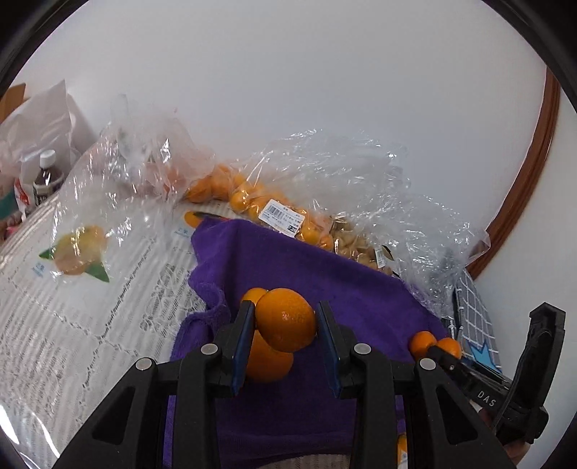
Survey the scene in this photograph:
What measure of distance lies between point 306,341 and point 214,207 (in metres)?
0.25

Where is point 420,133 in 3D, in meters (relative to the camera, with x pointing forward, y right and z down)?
(0.345, 0.276, -0.238)

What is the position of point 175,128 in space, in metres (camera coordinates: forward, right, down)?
(0.210, -0.130, -0.143)

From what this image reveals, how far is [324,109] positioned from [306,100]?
3.5cm

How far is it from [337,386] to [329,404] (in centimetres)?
11.7

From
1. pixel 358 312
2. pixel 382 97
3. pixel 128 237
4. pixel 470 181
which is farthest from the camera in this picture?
pixel 470 181

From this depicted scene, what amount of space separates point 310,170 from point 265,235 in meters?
0.16

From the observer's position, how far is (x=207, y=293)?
140 millimetres

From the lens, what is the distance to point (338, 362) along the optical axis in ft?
0.23

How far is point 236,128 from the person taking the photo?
13.10 inches

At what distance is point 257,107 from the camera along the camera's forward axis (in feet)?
1.04

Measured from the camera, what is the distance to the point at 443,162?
382 mm

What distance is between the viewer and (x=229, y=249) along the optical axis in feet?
0.65

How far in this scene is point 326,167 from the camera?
338mm

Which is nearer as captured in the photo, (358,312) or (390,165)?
(358,312)

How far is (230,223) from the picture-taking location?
22.4 cm

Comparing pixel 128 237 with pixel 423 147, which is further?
pixel 423 147

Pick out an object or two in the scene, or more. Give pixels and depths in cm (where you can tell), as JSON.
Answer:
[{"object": "dark bottle", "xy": [46, 178]}, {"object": "printed fruit bag", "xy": [80, 249]}, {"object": "lace tablecloth", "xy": [53, 317]}, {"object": "purple towel", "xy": [324, 267], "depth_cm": 27.0}]
